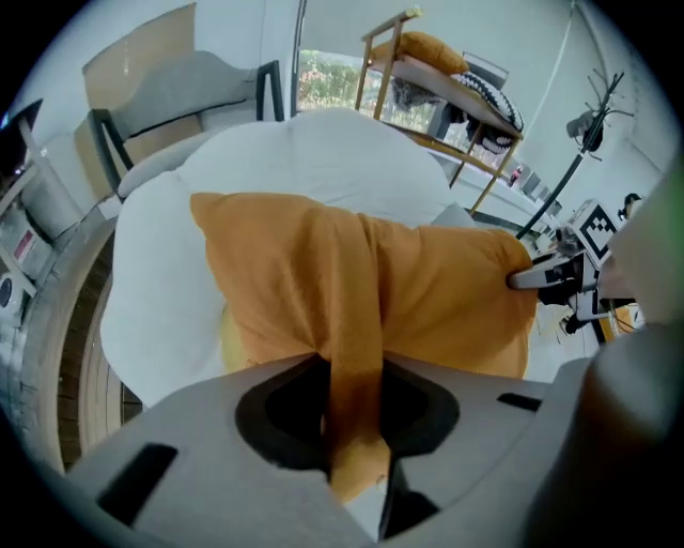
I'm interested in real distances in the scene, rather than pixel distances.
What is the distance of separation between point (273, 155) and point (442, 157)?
931 mm

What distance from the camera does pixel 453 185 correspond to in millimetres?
858

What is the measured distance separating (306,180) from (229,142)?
0.181 meters

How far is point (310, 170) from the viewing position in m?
0.327

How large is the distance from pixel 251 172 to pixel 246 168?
0.55 inches

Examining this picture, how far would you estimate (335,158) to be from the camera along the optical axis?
0.327 m

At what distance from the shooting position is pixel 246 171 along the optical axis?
26.8 centimetres

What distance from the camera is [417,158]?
13.80 inches

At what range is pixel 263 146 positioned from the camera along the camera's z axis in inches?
10.43

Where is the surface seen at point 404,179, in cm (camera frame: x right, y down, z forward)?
(16.2, -23.9, 36.1)

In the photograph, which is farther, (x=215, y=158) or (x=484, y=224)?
(x=484, y=224)

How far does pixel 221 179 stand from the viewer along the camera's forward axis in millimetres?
247

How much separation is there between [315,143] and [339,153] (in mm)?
58

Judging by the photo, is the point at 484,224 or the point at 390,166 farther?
the point at 484,224

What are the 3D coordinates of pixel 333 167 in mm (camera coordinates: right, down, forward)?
(-16, -245, 335)

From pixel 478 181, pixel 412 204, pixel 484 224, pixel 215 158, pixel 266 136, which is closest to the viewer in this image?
pixel 215 158

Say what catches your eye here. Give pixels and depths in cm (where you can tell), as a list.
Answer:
- orange cushion [321,289]
- white seat [321,150]: 31.4 cm
- wooden rack [437,74]

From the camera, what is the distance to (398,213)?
389mm
